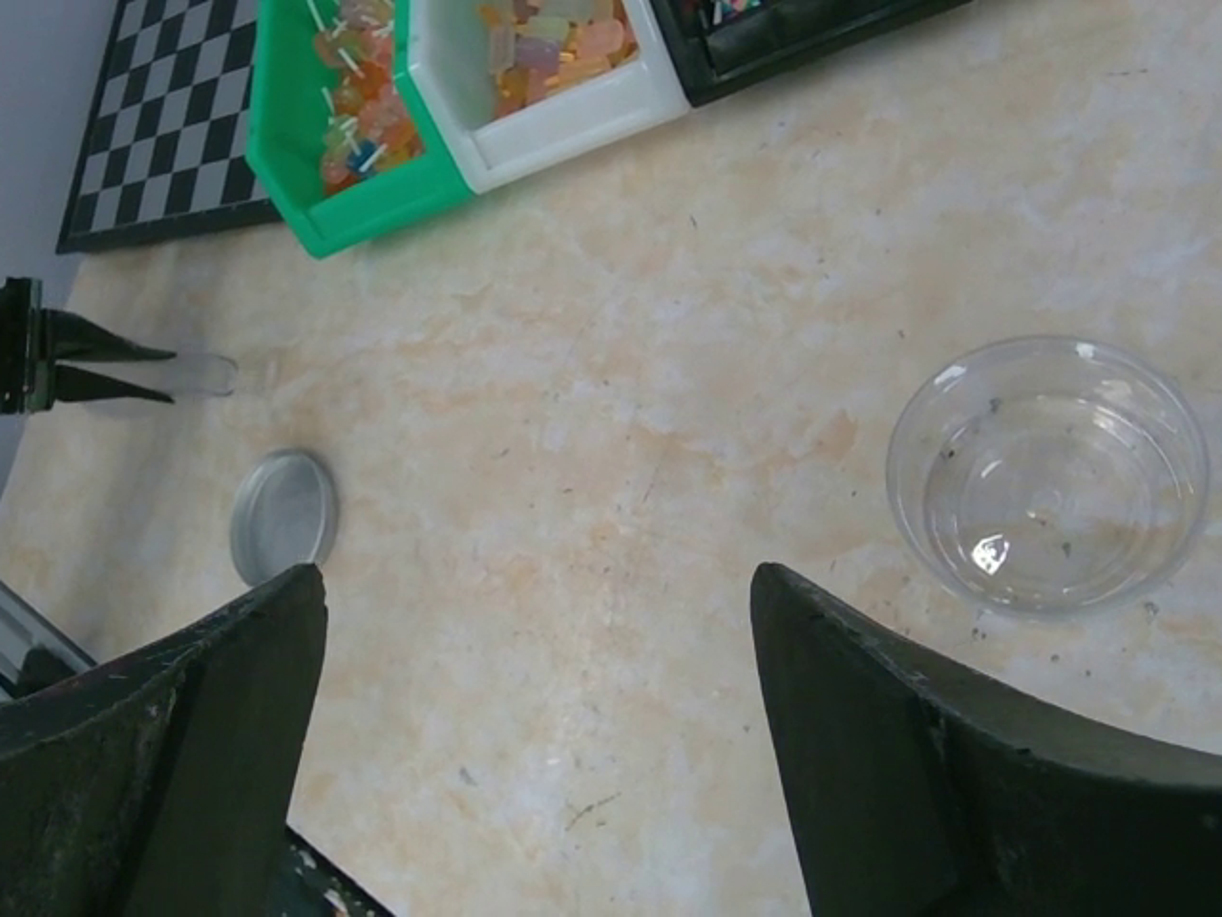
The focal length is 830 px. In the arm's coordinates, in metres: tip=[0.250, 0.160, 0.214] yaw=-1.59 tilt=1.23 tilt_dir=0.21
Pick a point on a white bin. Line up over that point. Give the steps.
White bin: pixel (623, 100)
Spot straight below the gripper: (835, 649)
Gap right in the image ≈ -0.060 m
Gap up in the image ≈ 0.244 m
Image right, in the arm's axes = (cos(yaw), sin(yaw)) = (cos(-1.59), sin(-1.59)) = (-0.019, -1.000)
Image up, in the arm's axes = (-sin(yaw), cos(yaw)) = (1.000, -0.019)
Move = gap right × image right + gap up × image up = -0.060 × (-0.019, -1.000) + 0.244 × (1.000, -0.019) = (0.245, 0.055) m
Target = tip + move = (0.250, 0.160) + (0.245, 0.055) = (0.495, 0.215) m
Distance to move = √(0.245² + 0.055²) = 0.251 m
Lined up to begin with (within 0.02 m)? 0.251 ≥ 0.02, so no
